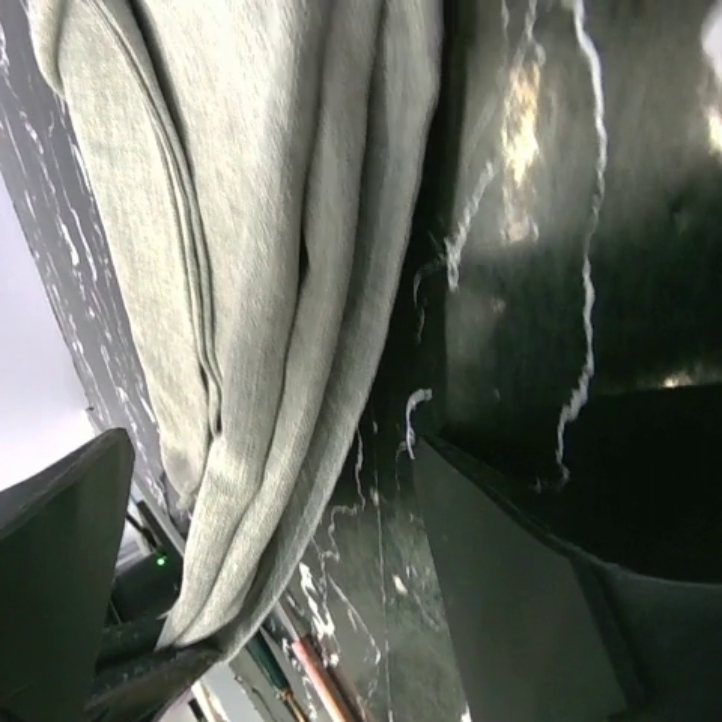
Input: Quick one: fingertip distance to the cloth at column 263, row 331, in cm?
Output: 3.4 centimetres
